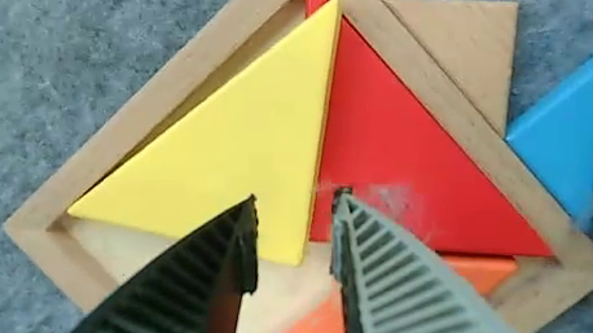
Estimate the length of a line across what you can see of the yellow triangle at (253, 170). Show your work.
Actual size ≈ 4.5 cm
Endpoints: (201, 104), (306, 237)
Size in pixels = √((306 - 201)² + (237 - 104)²) = 169 px
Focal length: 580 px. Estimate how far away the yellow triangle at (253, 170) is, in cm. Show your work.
Distance from the camera = focal length · actual size / size in pixels = 580 · 4.5 / 169 = 15.4 cm
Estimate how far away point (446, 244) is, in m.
0.15
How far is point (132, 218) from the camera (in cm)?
16.1
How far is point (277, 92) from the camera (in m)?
0.15
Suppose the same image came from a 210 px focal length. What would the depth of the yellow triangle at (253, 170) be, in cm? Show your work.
Distance from the camera = focal length · actual size / size in pixels = 210 · 4.5 / 169 = 5.6 cm
